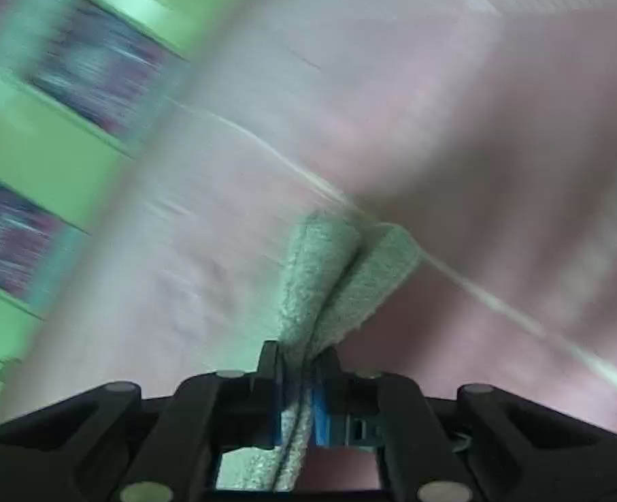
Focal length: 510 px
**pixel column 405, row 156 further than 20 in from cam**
no

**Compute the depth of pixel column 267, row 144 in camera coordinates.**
17.0 in

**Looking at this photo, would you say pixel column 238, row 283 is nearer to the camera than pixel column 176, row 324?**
yes

